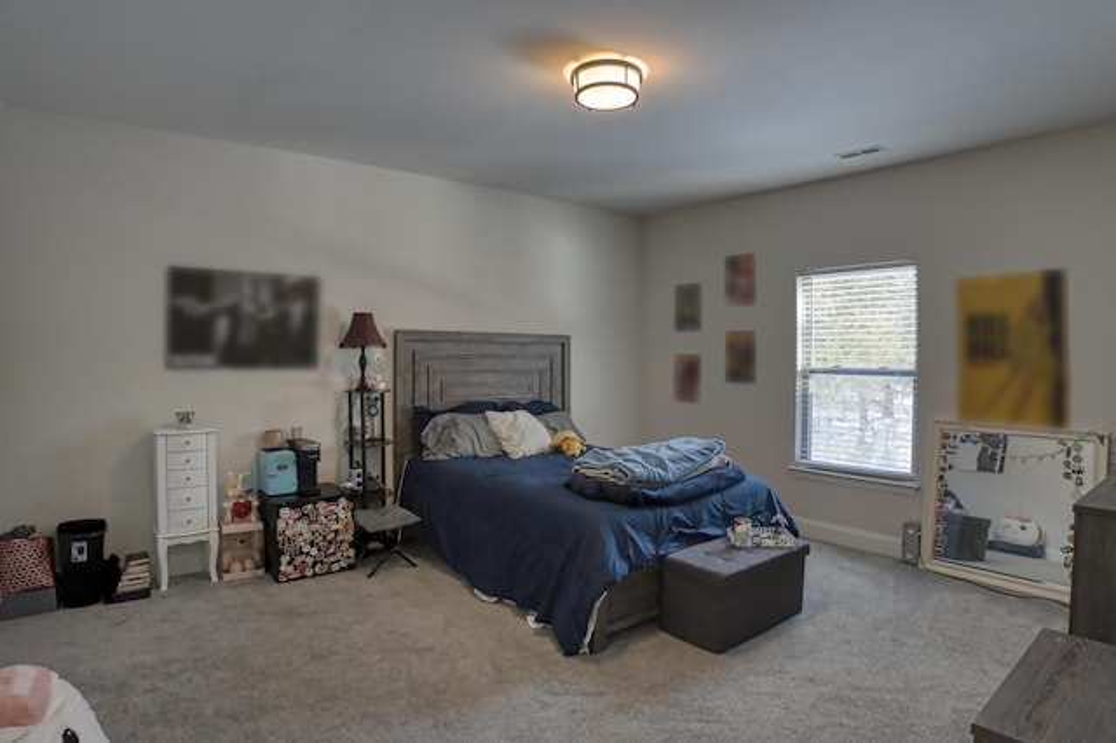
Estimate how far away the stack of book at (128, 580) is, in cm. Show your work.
Opposite edges: (132, 553), (131, 600)
True span: about 25.1 cm
Apparent span = sqrt((132 - 131)^2 + (600 - 553)^2) = 47 px
Focal length: about 640 px
Distance from the camera = focal length * true span / apparent span = 640 * 25.1 / 47 = 341.8 cm
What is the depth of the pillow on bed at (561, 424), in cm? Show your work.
Opposite edges: (538, 416), (586, 440)
True span: about 40.5 cm
Apparent span = sqrt((586 - 538)^2 + (440 - 416)^2) = 54 px
Distance from the camera = focal length * true span / apparent span = 640 * 40.5 / 54 = 480.0 cm
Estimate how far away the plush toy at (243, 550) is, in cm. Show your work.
Opposite edges: (219, 554), (261, 554)
True span: about 24.4 cm
Apparent span = 261 - 219 = 42 px
Distance from the camera = focal length * true span / apparent span = 640 * 24.4 / 42 = 371.8 cm
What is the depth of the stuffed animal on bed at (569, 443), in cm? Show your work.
Opposite edges: (551, 445), (586, 445)
True span: about 24.9 cm
Apparent span = 586 - 551 = 35 px
Distance from the camera = focal length * true span / apparent span = 640 * 24.9 / 35 = 455.3 cm
